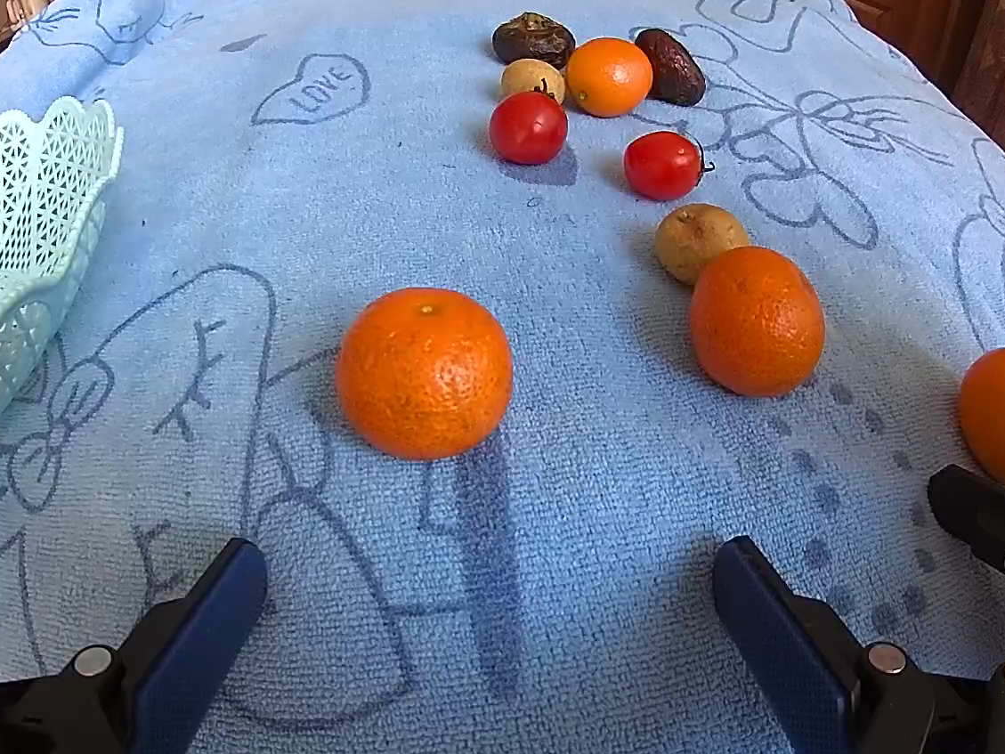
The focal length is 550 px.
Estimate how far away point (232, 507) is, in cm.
11.6
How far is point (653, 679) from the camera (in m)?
0.094
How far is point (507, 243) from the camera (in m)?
0.168
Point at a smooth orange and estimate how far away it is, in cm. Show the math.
Position in the image: (425, 360)
Edge pixels: (335, 374), (511, 374)
Span in the image = 511 - 335 = 176 px
True span ≈ 3.7 cm
Depth = focal length × true span / span in the image = 550 × 3.7 / 176 = 11.6 cm
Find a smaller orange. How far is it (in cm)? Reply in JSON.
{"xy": [607, 75], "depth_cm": 20.1}
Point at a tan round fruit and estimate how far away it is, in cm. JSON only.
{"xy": [692, 235], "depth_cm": 14.5}
